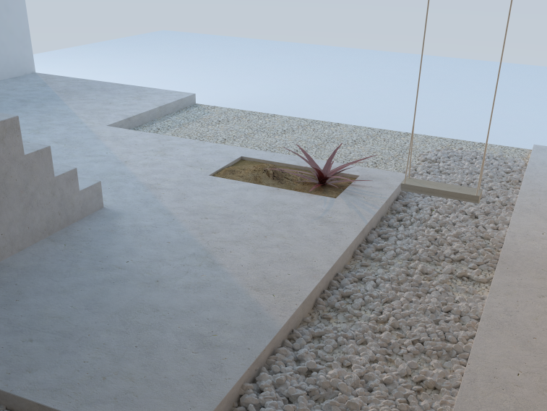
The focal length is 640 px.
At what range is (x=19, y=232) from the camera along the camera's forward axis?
3587 mm

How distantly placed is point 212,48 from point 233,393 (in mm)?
13900

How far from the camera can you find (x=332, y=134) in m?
6.43

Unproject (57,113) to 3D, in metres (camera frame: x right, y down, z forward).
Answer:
(-2.14, -0.90, 6.49)

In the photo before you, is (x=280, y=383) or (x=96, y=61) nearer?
(x=280, y=383)

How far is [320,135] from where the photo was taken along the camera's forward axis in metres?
6.40

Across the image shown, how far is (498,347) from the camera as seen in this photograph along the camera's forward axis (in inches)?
114

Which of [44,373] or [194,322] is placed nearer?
[44,373]

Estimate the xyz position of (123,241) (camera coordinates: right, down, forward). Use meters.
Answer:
(-0.88, 0.21, 3.76)

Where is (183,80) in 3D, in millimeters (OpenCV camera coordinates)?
(-1646, -2261, 11975)

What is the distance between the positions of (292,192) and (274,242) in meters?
0.84

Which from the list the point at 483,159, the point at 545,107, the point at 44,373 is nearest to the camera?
the point at 44,373

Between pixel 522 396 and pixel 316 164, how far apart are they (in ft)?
8.79

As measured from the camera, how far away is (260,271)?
3.44m

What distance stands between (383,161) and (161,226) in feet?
7.98

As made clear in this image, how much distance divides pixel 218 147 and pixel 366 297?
257 centimetres

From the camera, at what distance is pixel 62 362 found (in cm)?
265

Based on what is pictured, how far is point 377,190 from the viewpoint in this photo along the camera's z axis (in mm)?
4657

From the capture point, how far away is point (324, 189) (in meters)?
4.73

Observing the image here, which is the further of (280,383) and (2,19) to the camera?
(2,19)

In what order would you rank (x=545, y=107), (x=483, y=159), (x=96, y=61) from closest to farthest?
1. (x=483, y=159)
2. (x=545, y=107)
3. (x=96, y=61)

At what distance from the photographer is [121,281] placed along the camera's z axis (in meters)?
3.30

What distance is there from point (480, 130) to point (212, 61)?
21.6 feet
